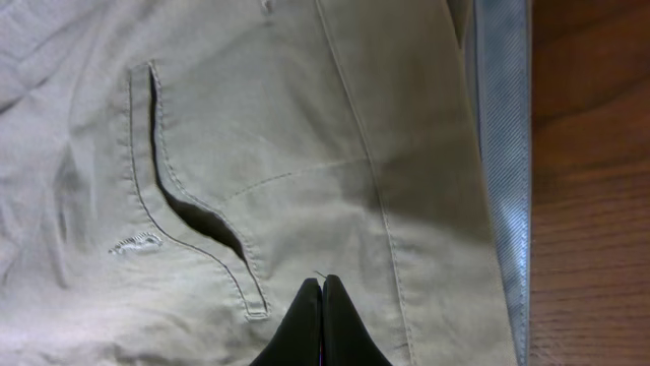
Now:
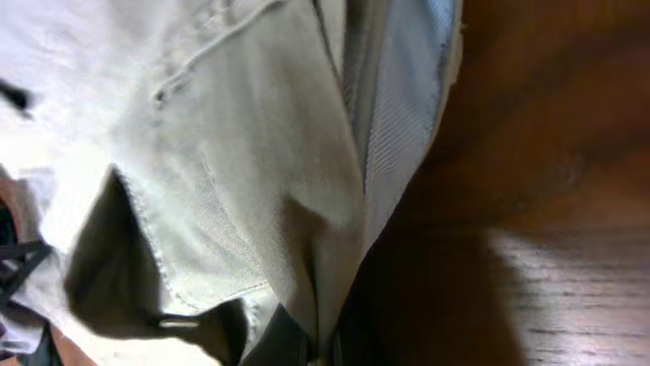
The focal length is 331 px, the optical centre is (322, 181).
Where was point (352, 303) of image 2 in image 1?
on the gripper
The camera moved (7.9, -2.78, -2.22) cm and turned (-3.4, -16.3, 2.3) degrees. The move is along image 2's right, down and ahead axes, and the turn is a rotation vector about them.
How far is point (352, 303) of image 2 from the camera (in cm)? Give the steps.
Same point in image 1: it moves with the camera, so can't triangulate
Depth ~ 7.8 cm
